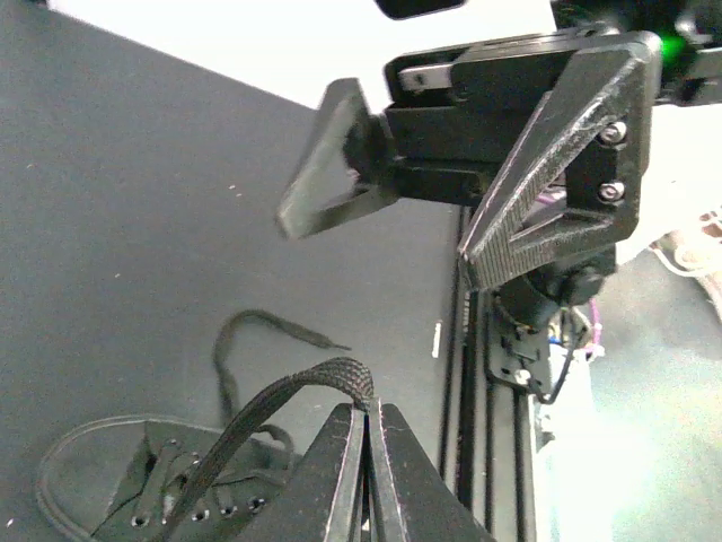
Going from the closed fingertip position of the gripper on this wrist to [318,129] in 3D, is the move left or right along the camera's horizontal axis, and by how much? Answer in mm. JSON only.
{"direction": "left", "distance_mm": 20}

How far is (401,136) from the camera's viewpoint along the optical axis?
0.711ft

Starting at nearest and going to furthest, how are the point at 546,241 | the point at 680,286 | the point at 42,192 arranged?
the point at 546,241
the point at 42,192
the point at 680,286

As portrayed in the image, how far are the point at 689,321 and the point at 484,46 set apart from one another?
60.7 centimetres

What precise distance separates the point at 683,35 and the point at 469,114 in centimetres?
7.8

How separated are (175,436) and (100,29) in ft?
2.02

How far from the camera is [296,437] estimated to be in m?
0.35

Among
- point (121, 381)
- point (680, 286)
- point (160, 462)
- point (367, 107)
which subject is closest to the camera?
point (367, 107)

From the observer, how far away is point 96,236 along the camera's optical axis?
411mm

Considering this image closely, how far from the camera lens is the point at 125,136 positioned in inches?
19.85

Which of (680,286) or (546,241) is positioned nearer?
(546,241)

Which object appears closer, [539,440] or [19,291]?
[19,291]

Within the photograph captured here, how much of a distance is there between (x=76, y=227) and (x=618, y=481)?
564 mm

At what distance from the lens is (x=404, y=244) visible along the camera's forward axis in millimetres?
532

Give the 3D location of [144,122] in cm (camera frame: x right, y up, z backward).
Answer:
(-26.2, 18.3, -52.9)

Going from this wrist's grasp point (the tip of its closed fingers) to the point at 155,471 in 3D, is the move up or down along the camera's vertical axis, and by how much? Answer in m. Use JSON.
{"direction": "down", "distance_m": 0.087}

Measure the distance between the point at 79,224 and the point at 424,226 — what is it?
0.38 m

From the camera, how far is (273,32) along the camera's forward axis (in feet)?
2.08

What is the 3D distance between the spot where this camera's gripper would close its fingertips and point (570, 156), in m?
0.10

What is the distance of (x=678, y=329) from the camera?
586 mm

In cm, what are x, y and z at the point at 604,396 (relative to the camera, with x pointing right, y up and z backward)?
(26.1, -13.2, -47.4)

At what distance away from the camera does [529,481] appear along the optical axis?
1.266 feet

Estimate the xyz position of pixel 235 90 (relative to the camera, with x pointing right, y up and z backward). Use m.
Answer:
(-0.181, 0.261, -0.626)

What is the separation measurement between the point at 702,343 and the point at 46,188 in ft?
2.61

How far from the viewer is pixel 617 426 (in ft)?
1.49

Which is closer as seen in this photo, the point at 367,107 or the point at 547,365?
the point at 367,107

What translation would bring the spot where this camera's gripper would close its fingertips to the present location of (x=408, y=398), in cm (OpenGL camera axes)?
(4.2, -8.0, -31.0)
